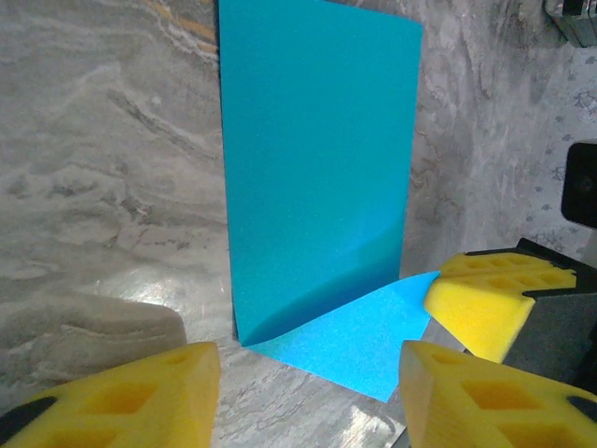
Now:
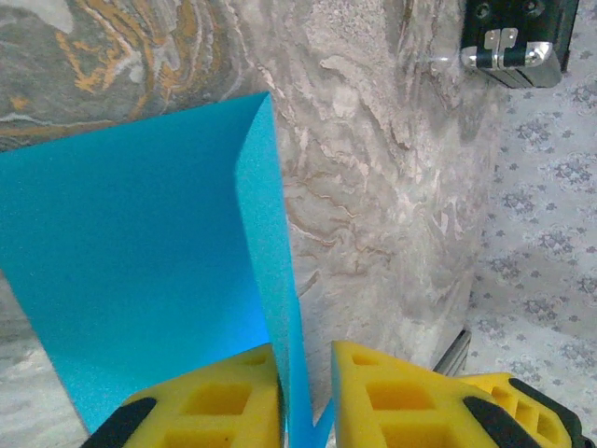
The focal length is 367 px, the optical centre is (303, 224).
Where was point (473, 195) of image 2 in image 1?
[529, 162]
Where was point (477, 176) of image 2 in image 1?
[535, 143]
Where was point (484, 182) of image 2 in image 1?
[539, 151]
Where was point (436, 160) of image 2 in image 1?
[507, 115]
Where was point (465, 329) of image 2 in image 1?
hidden
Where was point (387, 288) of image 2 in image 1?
[453, 244]
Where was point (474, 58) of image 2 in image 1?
[561, 3]
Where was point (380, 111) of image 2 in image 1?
[474, 50]
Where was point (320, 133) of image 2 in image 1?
[427, 61]
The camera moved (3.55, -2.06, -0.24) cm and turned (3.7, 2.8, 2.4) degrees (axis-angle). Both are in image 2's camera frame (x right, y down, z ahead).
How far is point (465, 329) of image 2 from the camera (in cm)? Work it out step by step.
Match in image 1: hidden, so can't triangulate
Estimated depth ≈ 66.9 cm
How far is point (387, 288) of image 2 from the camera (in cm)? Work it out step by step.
Match in image 1: (453, 244)
Lens distortion: small
Corrected for the turn = (453, 244) rotated by (-3.7, -2.8, -2.4) degrees = (434, 261)
Parallax in x = 434 - 387 = 47 px
Pixels from centre = 434 - 303 = 131 px
Depth = (focal length * move right - pixels from centre * move ahead) / parallax = (367 * 3.55 - 131 * (-0.24)) / 47 = (1302.85 - (-31.44)) / 47 = 1334.29 / 47 = 28.4 cm
